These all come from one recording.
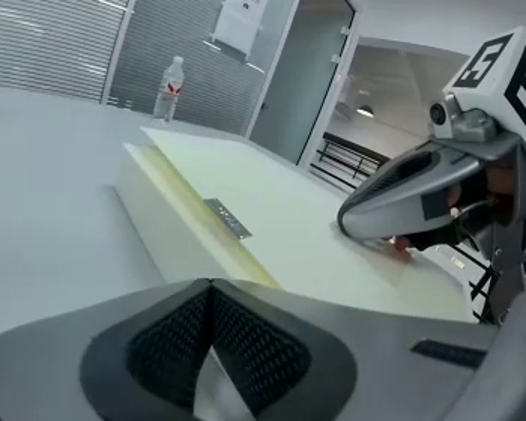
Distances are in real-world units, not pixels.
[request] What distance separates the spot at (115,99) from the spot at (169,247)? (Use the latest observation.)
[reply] 1219 mm
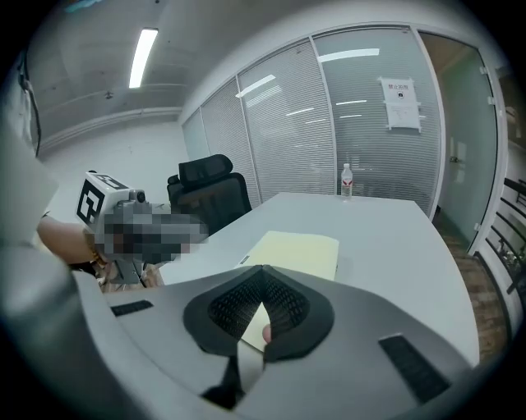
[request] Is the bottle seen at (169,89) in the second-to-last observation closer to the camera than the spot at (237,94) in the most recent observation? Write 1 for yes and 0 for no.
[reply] 1
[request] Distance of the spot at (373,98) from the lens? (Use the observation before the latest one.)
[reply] 4385 mm
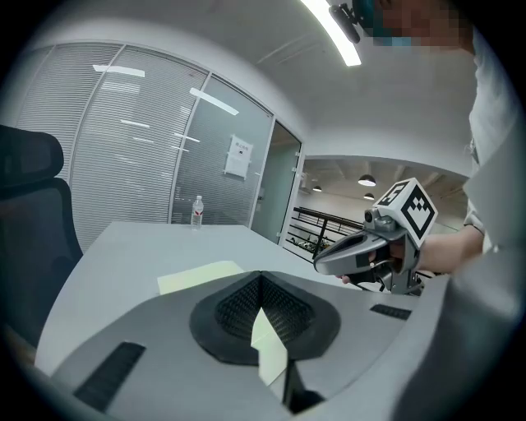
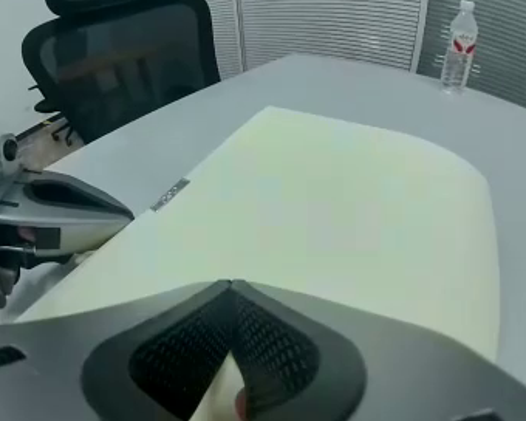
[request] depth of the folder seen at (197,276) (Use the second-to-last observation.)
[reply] 293 mm
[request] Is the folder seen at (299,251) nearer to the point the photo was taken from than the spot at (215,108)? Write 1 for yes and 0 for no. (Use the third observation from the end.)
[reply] 1
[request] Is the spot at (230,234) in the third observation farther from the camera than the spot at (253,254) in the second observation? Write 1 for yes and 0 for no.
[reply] 1
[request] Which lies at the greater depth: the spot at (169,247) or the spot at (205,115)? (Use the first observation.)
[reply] The spot at (205,115)
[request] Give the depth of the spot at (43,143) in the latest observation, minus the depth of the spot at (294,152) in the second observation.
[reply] 772 mm
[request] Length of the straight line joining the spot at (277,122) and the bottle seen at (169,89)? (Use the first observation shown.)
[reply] 1501 mm
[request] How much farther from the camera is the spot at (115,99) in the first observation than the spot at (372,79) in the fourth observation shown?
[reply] 412 mm
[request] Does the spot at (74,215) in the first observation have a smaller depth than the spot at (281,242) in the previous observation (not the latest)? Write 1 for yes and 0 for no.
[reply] 1
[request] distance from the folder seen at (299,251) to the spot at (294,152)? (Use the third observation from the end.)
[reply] 1257 mm
